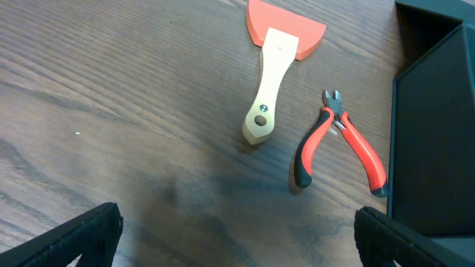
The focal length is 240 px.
From the fingertips, how far forward (along the gripper axis) is the cream handle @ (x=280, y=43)? (in centimeters) Tell me briefly.
Around 18.7 cm to go.

Compute the distance from the fingertips to the orange blade. (in centimeters) Tell me briefly.
Looks like 23.7 cm.

Compute the lateral displacement of the cream handle from the center of the fingertips. (in centimeters) Tell me briefly.
Approximately 4.2 cm to the right.

